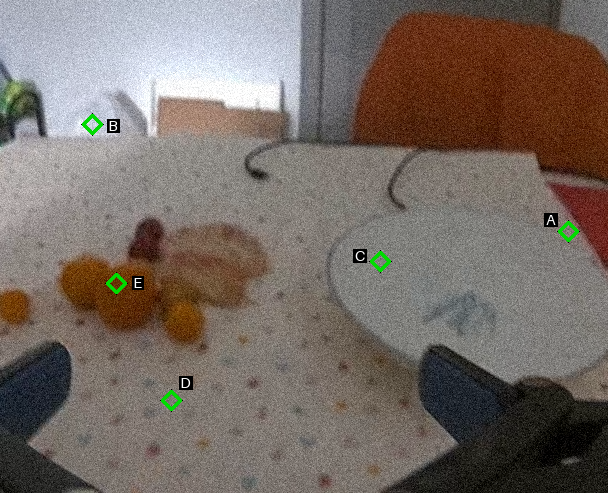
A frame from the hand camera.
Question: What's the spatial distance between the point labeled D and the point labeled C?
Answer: ~0.185 metres.

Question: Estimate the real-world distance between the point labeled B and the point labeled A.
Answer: ~1.579 metres.

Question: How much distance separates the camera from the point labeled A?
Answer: ~0.489 metres.

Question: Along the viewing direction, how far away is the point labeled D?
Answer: ~0.296 metres.

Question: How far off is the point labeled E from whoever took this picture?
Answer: ~0.341 metres.

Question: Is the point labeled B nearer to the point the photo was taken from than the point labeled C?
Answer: No.

